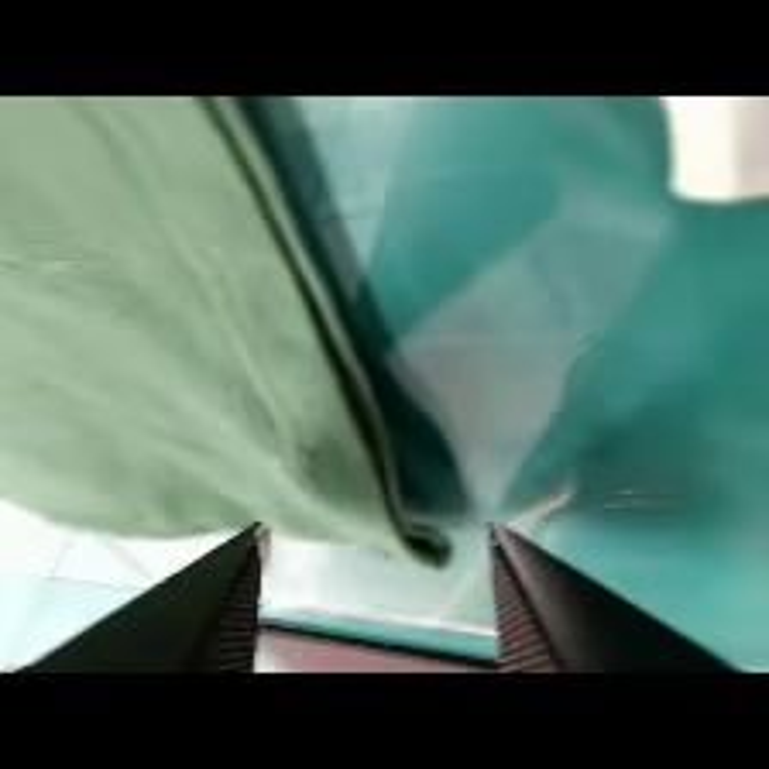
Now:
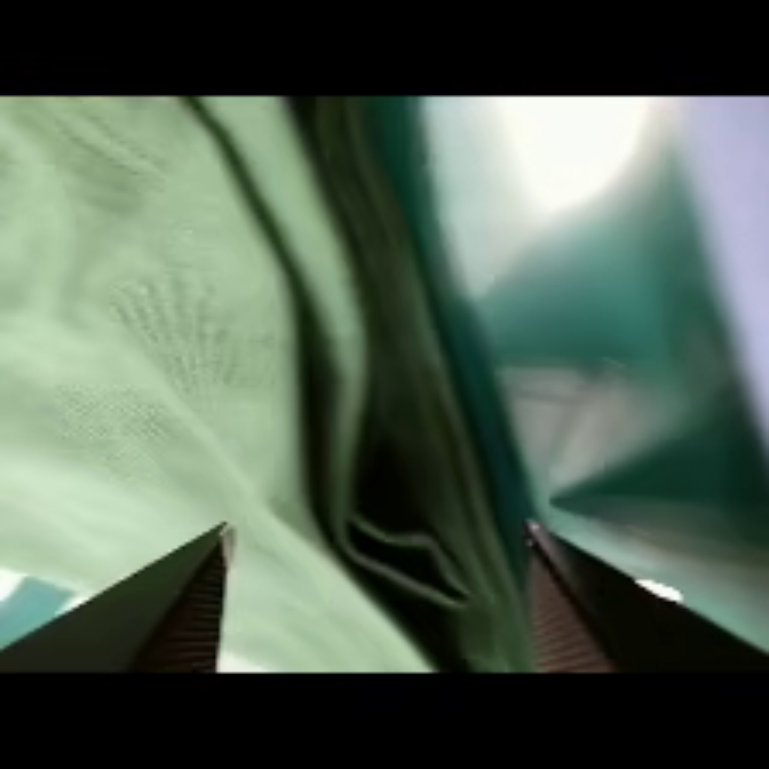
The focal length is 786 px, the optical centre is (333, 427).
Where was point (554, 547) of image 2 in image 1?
on the gripper
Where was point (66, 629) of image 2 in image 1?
on the gripper
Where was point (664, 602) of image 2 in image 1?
on the gripper
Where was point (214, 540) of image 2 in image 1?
on the gripper
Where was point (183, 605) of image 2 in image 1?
on the gripper
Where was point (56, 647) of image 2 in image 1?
on the gripper
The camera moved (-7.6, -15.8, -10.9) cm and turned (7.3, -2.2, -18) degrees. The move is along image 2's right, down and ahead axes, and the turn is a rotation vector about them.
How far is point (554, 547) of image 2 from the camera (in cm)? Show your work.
In image 1: it moves with the camera, so can't triangulate
Estimated depth ≈ 14.8 cm
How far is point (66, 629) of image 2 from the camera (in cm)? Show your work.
In image 1: it moves with the camera, so can't triangulate
Estimated depth ≈ 11.7 cm
